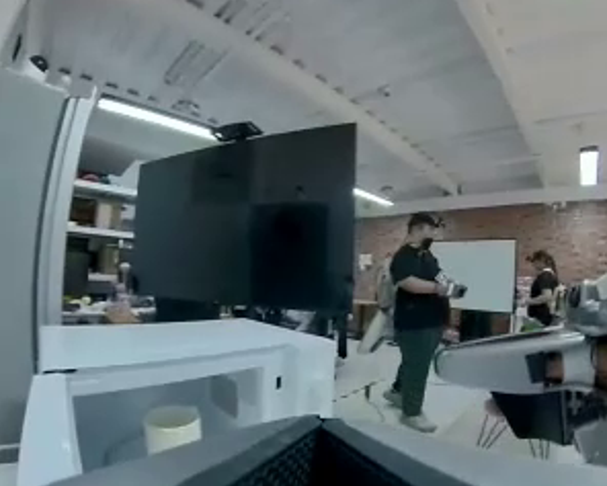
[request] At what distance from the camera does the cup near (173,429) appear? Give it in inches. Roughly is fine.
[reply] roughly 16 in
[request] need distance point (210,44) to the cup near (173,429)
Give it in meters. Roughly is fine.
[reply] roughly 2.51 m
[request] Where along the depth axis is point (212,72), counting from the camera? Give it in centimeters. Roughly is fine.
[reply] roughly 243 cm
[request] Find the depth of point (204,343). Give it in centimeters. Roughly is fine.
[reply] roughly 48 cm
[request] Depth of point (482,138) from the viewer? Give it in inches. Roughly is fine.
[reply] roughly 126 in
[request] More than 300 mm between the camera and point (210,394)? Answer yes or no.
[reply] yes
